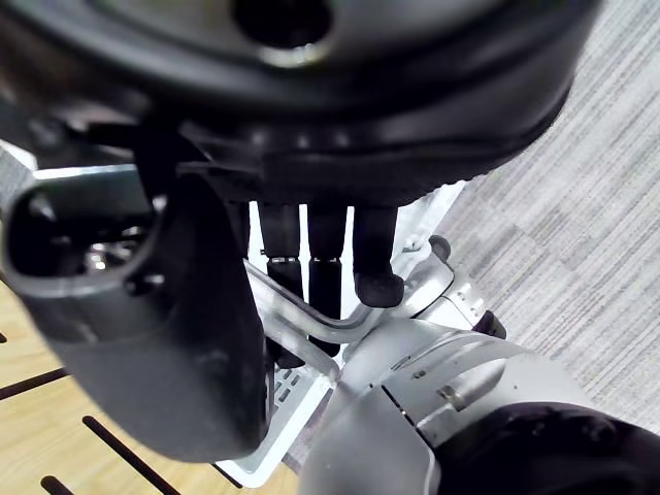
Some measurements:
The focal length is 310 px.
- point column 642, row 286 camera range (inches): 27
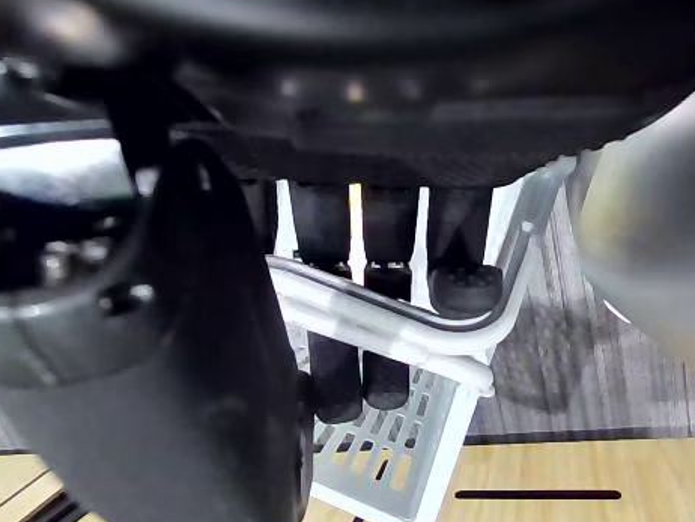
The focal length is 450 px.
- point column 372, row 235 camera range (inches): 5
